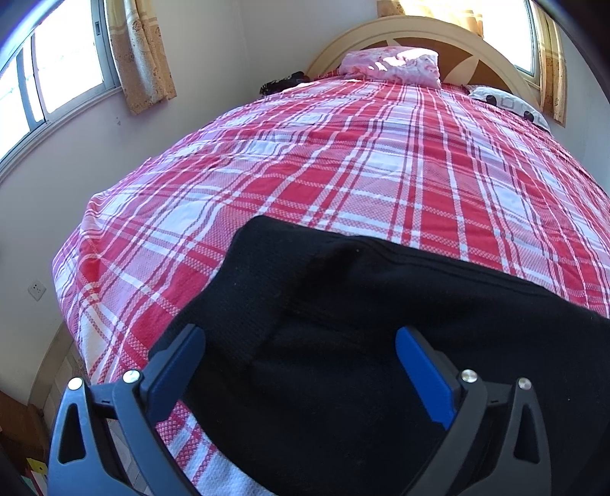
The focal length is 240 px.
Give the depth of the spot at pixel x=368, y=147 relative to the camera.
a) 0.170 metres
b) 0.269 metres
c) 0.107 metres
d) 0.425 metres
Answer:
b
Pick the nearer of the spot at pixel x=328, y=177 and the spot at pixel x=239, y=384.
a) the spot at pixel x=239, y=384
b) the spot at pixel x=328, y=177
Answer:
a
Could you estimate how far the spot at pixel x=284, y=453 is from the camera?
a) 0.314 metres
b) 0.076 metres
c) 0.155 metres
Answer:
b
